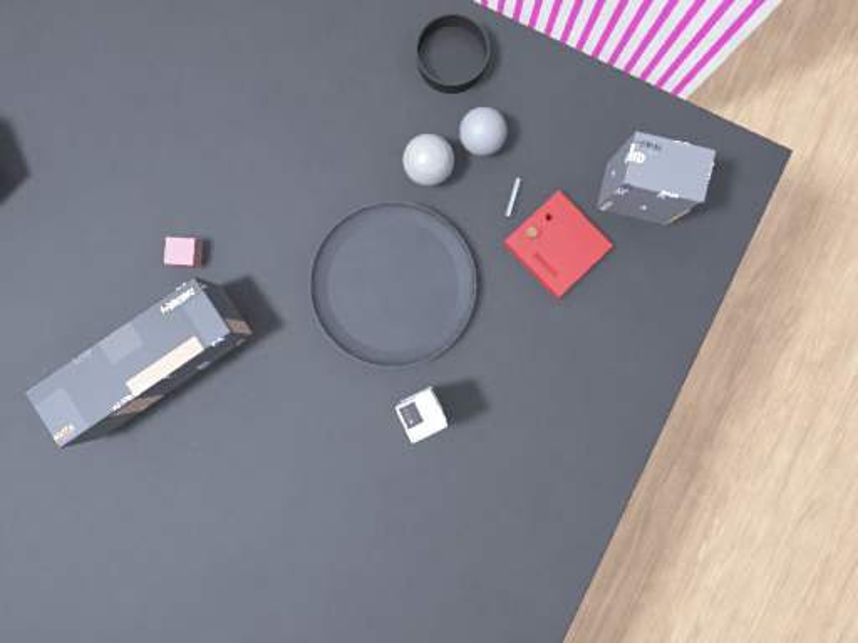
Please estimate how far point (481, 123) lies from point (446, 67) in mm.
78 millimetres
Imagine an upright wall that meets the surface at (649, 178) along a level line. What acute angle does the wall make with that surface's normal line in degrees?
1°
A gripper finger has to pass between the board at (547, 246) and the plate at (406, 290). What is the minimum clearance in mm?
32 millimetres
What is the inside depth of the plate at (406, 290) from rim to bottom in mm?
9 millimetres
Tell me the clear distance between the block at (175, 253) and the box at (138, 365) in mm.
22 millimetres
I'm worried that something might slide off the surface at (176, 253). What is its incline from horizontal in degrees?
0°
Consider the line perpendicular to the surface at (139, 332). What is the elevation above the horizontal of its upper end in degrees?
90°
